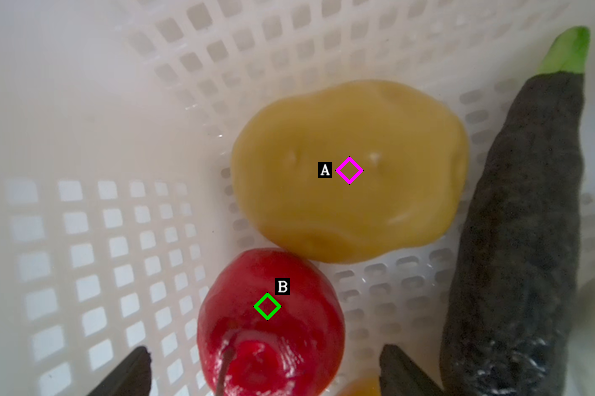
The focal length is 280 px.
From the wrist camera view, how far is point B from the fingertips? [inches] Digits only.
0.7
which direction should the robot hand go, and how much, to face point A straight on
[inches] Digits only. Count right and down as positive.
(+1.2, -2.1)
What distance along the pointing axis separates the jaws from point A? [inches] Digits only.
1.1
